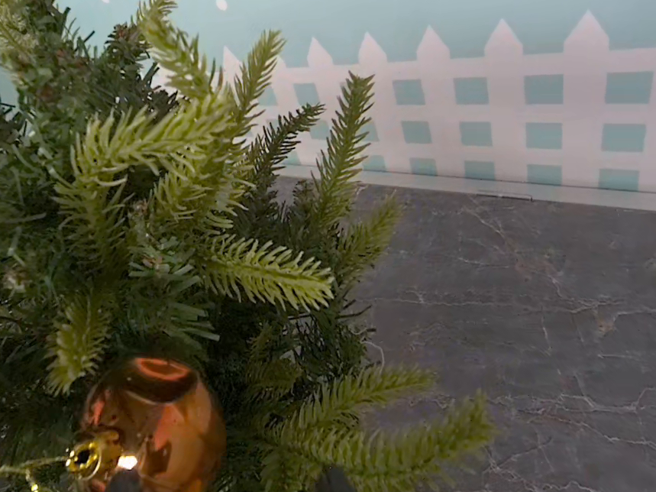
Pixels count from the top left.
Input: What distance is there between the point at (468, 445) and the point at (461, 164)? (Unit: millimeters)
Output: About 469 mm.
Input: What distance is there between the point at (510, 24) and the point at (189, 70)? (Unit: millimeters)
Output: About 407 mm.
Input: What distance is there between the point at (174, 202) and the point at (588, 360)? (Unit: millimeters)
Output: About 383 mm.
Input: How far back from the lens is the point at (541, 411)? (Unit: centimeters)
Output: About 42.5 cm.
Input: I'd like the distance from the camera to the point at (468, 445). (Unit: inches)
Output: About 6.0 in.
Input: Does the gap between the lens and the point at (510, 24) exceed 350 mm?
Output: Yes.
